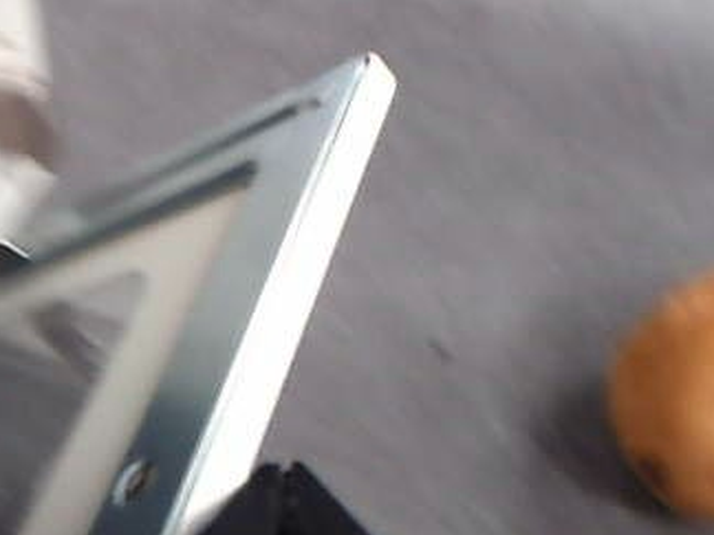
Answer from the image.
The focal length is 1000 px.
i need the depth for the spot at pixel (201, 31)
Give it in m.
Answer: 0.412
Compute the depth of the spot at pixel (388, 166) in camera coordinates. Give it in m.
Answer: 0.374
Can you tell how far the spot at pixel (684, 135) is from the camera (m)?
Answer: 0.400
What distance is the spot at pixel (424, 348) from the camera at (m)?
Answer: 0.324
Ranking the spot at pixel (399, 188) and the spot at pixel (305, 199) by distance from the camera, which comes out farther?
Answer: spot at pixel (399, 188)
